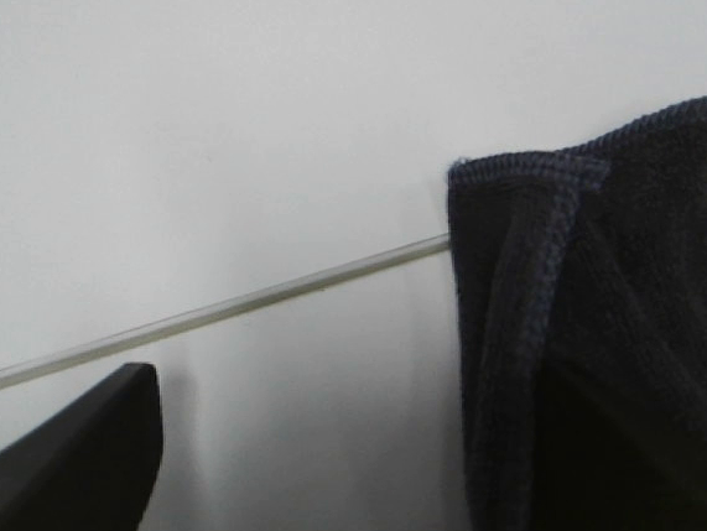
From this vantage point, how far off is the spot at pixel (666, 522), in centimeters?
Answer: 7.8 cm
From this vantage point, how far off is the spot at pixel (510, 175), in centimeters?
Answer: 15.3 cm
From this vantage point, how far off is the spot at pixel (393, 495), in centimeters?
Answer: 12.8 cm
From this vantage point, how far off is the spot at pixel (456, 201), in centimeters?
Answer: 15.9 cm
